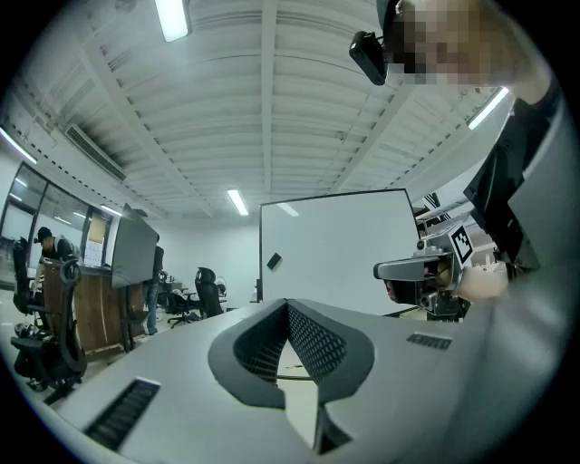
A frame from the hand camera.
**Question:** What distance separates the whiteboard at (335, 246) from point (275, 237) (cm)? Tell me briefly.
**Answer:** About 43 centimeters.

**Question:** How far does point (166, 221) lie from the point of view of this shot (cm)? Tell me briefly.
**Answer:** The depth is 369 centimeters.

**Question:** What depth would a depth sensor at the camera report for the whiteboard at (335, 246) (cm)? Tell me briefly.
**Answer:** 89 centimeters, roughly.

